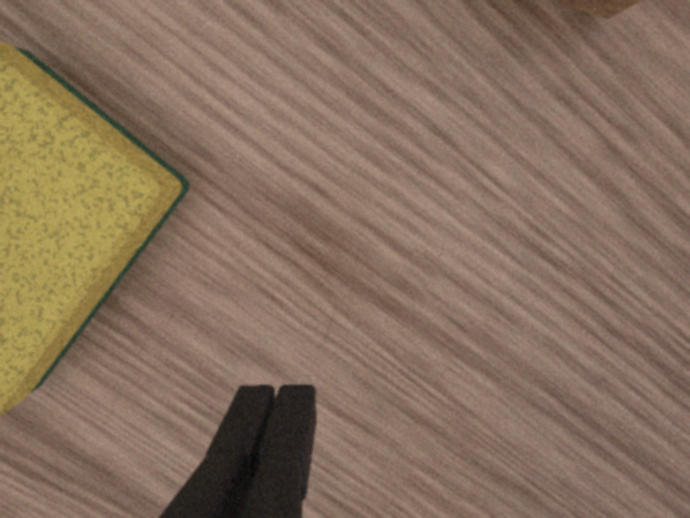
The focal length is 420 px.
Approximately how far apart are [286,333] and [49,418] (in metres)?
0.098

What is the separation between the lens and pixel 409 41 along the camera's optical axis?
128 millimetres

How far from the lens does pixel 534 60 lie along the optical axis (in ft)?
0.424

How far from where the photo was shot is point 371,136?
0.135 metres

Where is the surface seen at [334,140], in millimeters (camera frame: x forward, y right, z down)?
(135, -3, -38)

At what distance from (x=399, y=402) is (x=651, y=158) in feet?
0.390

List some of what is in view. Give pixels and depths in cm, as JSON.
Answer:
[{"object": "sponge", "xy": [65, 216], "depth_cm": 11.6}]

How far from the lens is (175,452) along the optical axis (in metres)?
0.163

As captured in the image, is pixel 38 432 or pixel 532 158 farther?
pixel 38 432

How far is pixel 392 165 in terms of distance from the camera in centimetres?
13.7

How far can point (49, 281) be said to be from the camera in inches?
4.75

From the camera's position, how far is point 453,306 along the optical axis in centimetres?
14.8

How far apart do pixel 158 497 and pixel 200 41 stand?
0.556 ft

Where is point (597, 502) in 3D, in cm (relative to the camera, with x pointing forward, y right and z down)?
(16.7, 10.0, 9.7)

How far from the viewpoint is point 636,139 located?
134 mm

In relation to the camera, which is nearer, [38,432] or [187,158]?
[187,158]

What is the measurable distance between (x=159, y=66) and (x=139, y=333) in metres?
0.091
